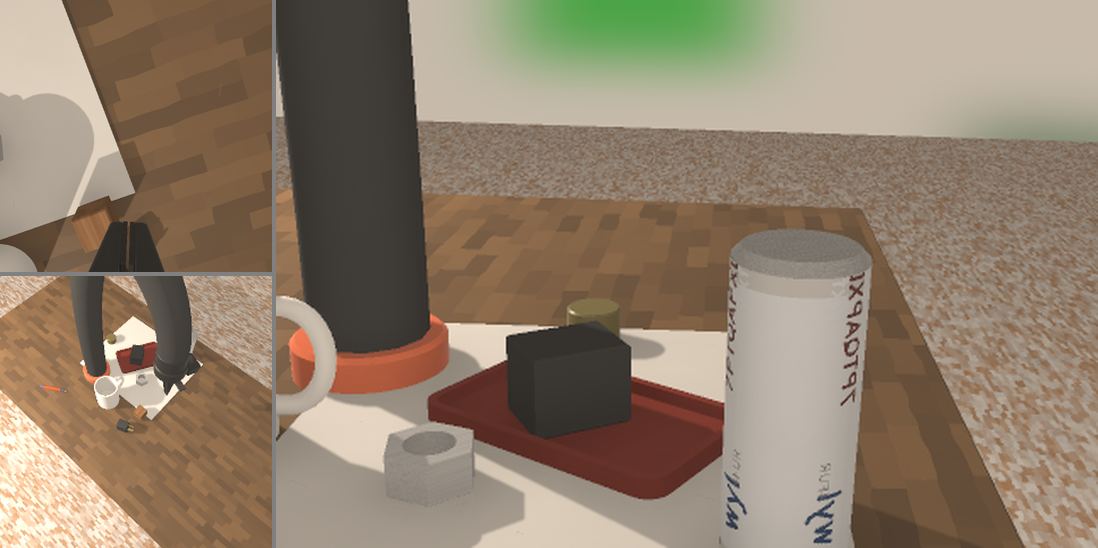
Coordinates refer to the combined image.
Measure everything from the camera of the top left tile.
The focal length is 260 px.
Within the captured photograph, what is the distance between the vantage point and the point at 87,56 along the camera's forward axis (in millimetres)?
225

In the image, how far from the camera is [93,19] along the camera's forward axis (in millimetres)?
221

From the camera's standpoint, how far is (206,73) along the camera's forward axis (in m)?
0.229

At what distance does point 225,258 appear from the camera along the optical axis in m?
0.256

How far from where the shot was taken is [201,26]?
22.3 centimetres

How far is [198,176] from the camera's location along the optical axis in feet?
0.798

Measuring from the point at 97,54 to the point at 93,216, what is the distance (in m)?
0.136

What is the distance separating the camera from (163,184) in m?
0.244

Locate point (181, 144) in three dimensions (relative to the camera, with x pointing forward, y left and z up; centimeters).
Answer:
(23.8, -4.1, -0.8)

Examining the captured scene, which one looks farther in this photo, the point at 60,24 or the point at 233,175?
the point at 233,175

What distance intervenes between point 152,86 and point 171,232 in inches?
5.44

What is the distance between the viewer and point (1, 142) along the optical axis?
0.233 meters

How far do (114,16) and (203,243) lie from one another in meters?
0.222

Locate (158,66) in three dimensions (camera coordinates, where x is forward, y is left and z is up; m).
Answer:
(0.228, -0.019, 0.060)

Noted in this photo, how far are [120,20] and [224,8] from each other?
0.088 meters
